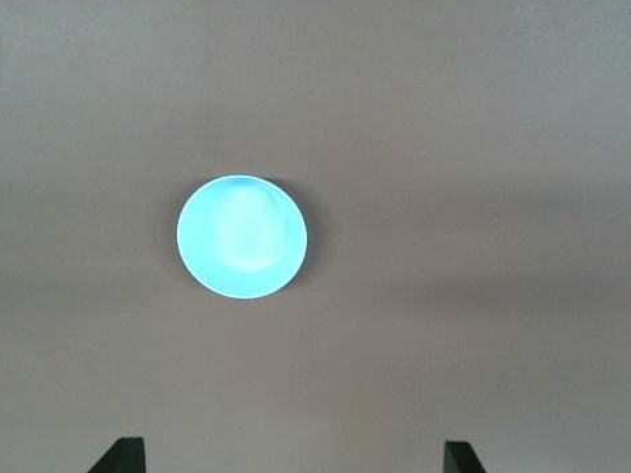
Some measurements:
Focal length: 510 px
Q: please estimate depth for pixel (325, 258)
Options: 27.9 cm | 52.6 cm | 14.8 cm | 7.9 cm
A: 52.6 cm
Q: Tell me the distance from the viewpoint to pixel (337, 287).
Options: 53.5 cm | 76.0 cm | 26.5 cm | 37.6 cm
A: 53.5 cm
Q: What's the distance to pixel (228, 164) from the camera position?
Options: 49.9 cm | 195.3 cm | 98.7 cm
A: 49.9 cm
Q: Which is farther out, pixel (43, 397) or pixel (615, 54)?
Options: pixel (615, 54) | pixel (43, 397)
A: pixel (43, 397)
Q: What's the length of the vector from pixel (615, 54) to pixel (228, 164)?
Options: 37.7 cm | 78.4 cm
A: 37.7 cm
